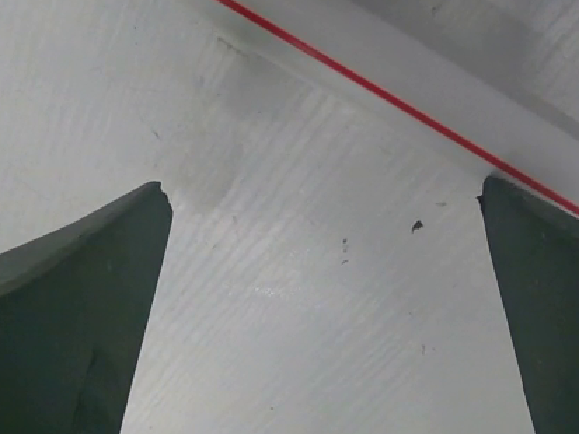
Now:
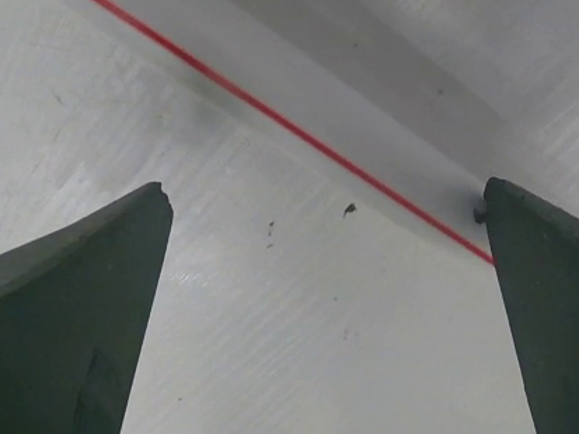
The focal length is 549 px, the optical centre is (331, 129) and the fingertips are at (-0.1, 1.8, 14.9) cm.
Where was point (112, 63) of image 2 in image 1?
[199, 101]
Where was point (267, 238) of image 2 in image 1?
[342, 255]
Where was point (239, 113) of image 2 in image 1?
[310, 141]
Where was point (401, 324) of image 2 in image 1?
[478, 339]
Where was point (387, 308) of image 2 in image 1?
[462, 323]
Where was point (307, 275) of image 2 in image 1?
[382, 289]
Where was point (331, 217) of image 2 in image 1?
[400, 234]
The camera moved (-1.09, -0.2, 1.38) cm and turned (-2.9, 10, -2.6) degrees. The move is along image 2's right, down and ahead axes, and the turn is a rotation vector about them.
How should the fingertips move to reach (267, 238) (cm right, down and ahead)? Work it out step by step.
Same point in image 1: (342, 255)
Lens distortion: small
With the camera's turn undone = (342, 255) rotated by (2.9, -10, 2.6) degrees = (241, 226)
Shift in x = 241 - 267 = -26 px
Pixels from centre = 241 - 331 = -90 px
Depth = (focal length * move right - pixels from centre * move ahead) / shift = (549 * (-1.09) - (-90) * 1.38) / (-26) = (-598.41 - (-124.2)) / (-26) = -474.21 / (-26) = 18.2 cm
Right of the camera = (x - centre x) * depth / focal length = (267 - 331) * 18.2 / 549 = -2.1 cm
Down from the camera = (y - centre y) * depth / focal length = (238 - 129) * 18.2 / 549 = 3.6 cm
From the fingertips = (right, down, depth) - fingertips = (-2.1, 3.6, 18.2) - (-0.1, 1.8, 14.9) = (-2.0, 1.8, 3.3) cm
Is that point where the fingertips would close? no
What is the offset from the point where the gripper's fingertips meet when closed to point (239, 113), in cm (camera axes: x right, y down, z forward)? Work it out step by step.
Same point in image 1: (310, 141)
Lens distortion: small
With the camera's turn undone = (310, 141) rotated by (2.9, -10, 2.6) degrees = (212, 110)
Shift in x = 212 - 239 = -27 px
Pixels from centre = 212 - 331 = -119 px
Depth = (focal length * move right - pixels from centre * move ahead) / shift = (549 * (-1.09) - (-119) * 1.38) / (-27) = (-598.41 - (-164.22)) / (-27) = -434.19 / (-27) = 16.1 cm
Right of the camera = (x - centre x) * depth / focal length = (239 - 331) * 16.1 / 549 = -2.7 cm
Down from the camera = (y - centre y) * depth / focal length = (113 - 129) * 16.1 / 549 = -0.5 cm
From the fingertips = (right, down, depth) - fingertips = (-2.7, -0.5, 16.1) - (-0.1, 1.8, 14.9) = (-2.6, -2.3, 1.2) cm
Is that point where the fingertips would close? no
